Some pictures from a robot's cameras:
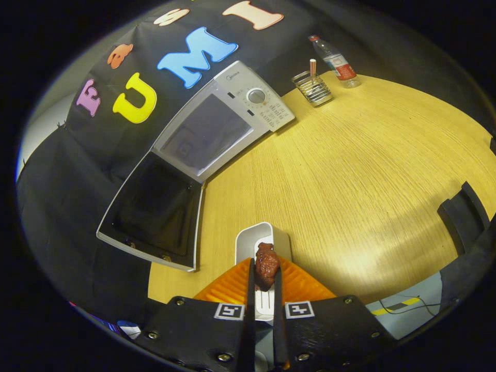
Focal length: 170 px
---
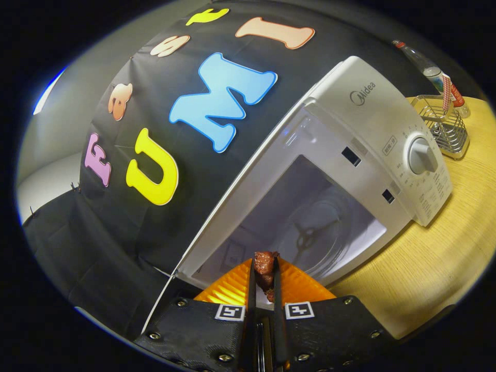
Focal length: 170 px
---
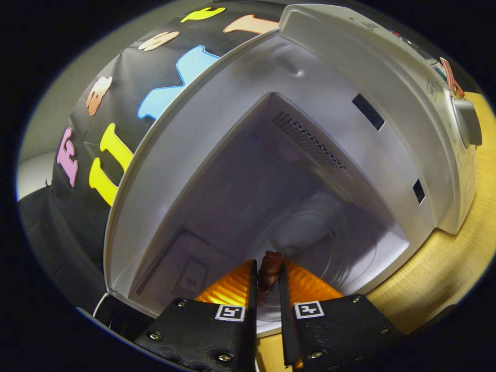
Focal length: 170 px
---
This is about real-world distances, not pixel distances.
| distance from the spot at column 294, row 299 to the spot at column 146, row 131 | 576 mm |
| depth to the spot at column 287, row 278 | 95 mm |
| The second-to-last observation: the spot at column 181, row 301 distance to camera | 62 mm |
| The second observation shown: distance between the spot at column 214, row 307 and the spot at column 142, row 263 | 963 mm |
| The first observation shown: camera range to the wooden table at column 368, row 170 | 200 mm |
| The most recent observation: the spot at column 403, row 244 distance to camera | 89 mm |
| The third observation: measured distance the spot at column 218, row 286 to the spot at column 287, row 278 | 46 mm |
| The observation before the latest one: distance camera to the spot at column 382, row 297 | 112 mm |
